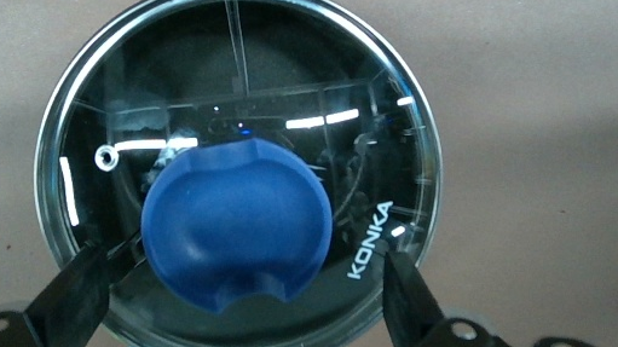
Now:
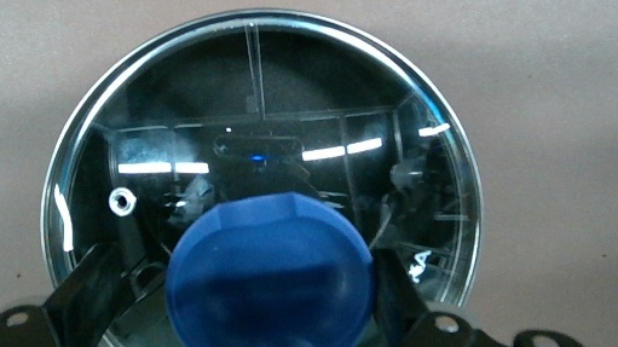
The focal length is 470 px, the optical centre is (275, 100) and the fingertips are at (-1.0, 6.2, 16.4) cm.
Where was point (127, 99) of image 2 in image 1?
[113, 75]
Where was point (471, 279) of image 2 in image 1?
[431, 234]
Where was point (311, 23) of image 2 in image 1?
out of view
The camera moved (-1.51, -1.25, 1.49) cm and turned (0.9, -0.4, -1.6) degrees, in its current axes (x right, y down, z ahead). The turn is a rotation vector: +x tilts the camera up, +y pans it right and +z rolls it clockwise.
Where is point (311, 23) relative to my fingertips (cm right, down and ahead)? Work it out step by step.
Same point in image 1: out of view, so can't triangulate
Depth ≈ 17.9 cm
Right of the camera = (x - centre x) * depth / focal length = (311 - 275) * 17.9 / 470 = 1.4 cm
Down from the camera = (y - centre y) * depth / focal length = (23 - 100) * 17.9 / 470 = -2.9 cm
From the fingertips = (right, down, depth) - fingertips = (1.4, -2.9, 17.9) - (-1.0, 6.2, 16.4) = (2.4, -9.1, 1.5) cm
Between the fingers? no
